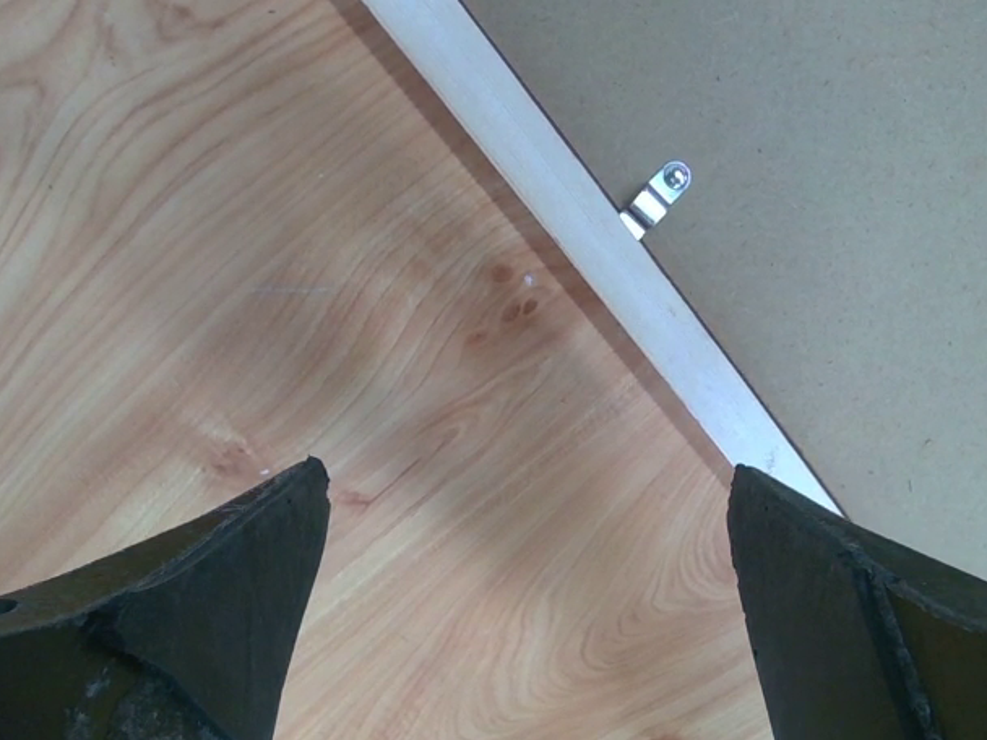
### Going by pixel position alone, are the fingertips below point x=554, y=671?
no

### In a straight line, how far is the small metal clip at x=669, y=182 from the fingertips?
8.3 centimetres

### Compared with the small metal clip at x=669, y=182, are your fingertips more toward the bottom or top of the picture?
bottom

